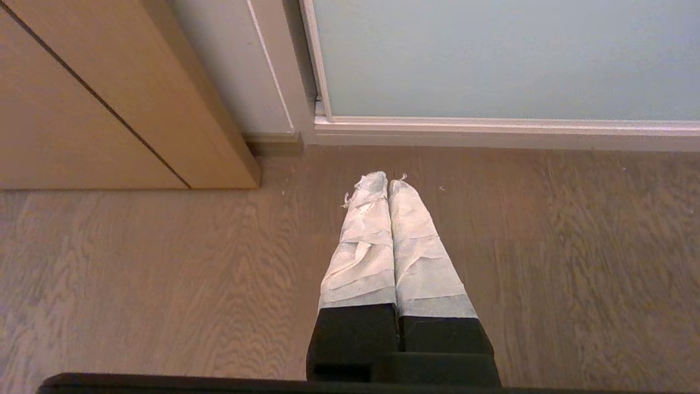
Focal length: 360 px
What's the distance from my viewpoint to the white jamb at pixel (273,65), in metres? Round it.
~0.64 metres
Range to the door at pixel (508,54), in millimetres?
~619 millimetres
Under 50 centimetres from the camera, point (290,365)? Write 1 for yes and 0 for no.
0
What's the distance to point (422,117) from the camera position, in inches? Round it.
~32 inches
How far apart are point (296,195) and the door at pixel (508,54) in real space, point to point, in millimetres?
~516 millimetres
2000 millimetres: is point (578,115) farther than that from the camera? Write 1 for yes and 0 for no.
0
